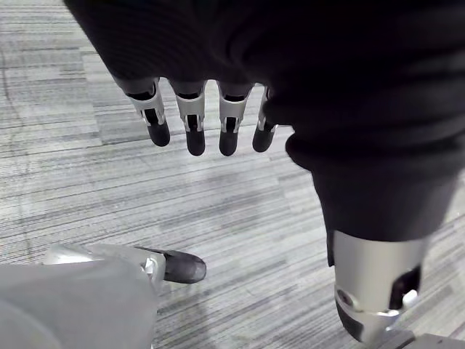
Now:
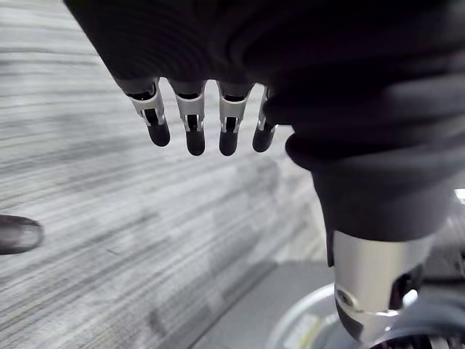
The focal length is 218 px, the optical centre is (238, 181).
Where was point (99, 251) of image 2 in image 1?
[241, 291]
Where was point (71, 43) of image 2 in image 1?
hidden
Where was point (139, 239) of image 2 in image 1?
[270, 284]
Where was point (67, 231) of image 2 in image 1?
[220, 270]
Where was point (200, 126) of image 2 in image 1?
on the gripper
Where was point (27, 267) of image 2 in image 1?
[196, 296]
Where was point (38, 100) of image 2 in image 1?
[205, 165]
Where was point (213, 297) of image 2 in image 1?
out of view
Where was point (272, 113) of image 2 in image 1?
on the gripper
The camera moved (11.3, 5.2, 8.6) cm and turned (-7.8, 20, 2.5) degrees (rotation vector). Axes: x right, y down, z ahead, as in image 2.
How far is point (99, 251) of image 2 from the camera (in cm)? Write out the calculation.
Same point in image 1: (241, 291)
Lens distortion: small
With the camera's turn undone = (241, 291) rotated by (7.8, -20, -2.5) degrees = (168, 262)
Shift in x = 168 − 99 = 69 px
Pixels from centre = 168 − 238 = -70 px
Depth = (focal length × move right − pixels from centre × move ahead) / shift = (218 × 11.3 − (-70) × 8.6) / 69 = (2463.4 − (-602)) / 69 = 3065.4 / 69 = 44.4 cm
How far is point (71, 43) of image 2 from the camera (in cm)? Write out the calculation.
Same point in image 1: hidden, so can't triangulate
Depth ≈ 51.3 cm
